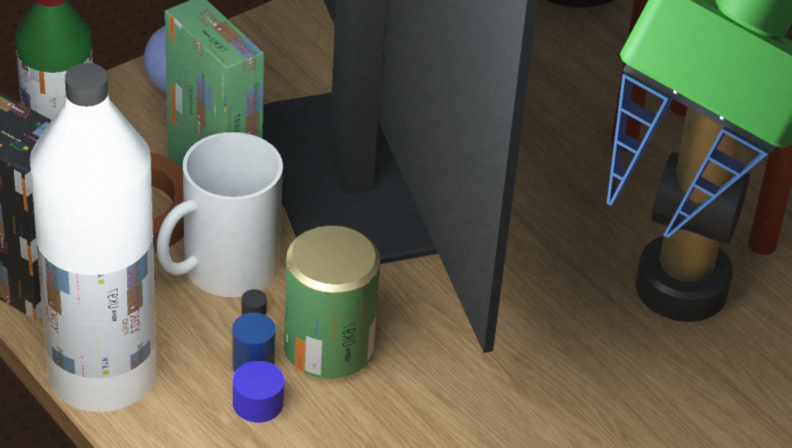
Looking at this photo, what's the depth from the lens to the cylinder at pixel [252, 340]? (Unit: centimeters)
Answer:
175 centimeters.
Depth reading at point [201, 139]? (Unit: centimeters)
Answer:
187 centimeters.
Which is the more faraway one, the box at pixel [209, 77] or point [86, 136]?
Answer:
The box at pixel [209, 77].
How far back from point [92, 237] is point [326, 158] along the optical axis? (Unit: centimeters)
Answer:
35 centimeters.
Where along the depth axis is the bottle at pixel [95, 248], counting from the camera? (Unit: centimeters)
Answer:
161 centimeters.
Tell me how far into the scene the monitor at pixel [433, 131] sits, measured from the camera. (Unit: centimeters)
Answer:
172 centimeters.
